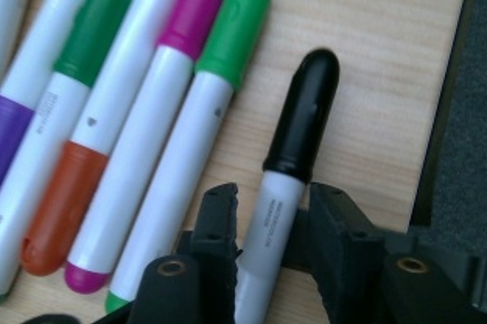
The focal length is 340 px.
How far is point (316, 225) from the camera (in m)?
0.09
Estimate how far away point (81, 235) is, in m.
0.12
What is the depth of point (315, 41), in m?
0.13
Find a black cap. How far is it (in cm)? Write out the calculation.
Position in the image: (311, 91)
Edges: (286, 173), (324, 48)
Size in the image = sqrt((324 - 286)^2 + (173 - 48)^2) = 131 px
Real size ≈ 4.4 cm
Distance from the camera = focal length * real size / size in the image = 340 * 4.4 / 131 = 11.4 cm
